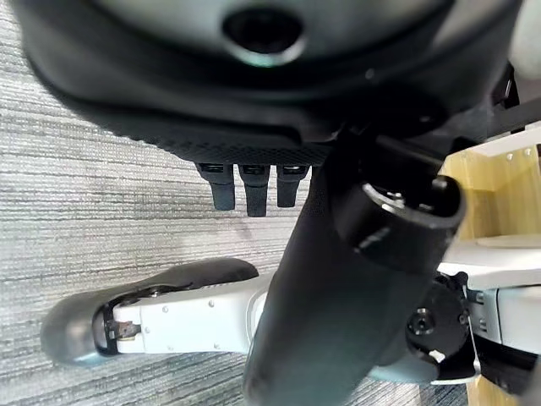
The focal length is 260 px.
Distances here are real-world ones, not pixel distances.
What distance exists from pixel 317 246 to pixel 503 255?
0.148m

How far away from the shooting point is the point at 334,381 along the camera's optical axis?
7.7 centimetres

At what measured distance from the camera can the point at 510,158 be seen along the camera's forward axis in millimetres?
488

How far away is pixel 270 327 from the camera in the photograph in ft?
0.267

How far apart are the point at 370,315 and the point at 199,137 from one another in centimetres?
5.9

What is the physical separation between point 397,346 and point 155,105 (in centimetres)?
15.2

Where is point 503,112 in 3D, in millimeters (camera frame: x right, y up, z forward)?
(298, 134, 344)

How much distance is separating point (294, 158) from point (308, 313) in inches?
1.75

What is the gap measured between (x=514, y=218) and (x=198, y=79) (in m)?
0.627

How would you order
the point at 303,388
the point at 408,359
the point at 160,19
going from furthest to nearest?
the point at 408,359 → the point at 303,388 → the point at 160,19

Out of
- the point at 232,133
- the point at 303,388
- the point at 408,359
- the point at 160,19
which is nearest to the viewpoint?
the point at 160,19

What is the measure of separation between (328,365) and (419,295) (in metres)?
0.034

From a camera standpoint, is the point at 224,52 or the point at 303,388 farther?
the point at 303,388

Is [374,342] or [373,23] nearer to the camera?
[373,23]

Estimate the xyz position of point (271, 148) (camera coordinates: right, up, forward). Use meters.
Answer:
(-0.003, 0.017, 0.069)

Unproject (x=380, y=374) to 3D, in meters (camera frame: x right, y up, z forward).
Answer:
(0.054, -0.088, 0.141)

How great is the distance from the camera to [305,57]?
0.137 feet

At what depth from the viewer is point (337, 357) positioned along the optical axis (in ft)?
0.234

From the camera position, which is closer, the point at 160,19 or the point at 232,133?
the point at 160,19

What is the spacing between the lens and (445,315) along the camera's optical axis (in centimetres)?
13.7

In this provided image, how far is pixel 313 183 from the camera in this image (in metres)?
0.068

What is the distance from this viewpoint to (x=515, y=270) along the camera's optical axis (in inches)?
5.30

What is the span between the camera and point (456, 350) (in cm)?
14.0
